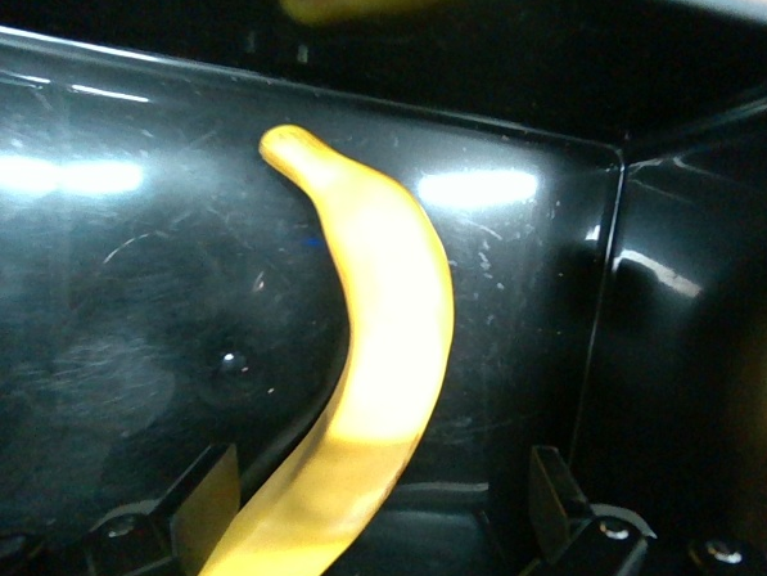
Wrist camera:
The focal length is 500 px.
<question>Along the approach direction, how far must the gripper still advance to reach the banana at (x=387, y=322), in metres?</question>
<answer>approximately 0.007 metres</answer>
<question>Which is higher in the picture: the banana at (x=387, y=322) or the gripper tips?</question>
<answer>the banana at (x=387, y=322)</answer>
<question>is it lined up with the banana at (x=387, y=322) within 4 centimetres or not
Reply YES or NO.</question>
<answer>NO</answer>
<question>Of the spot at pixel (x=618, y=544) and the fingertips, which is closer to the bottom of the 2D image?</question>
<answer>the spot at pixel (x=618, y=544)</answer>
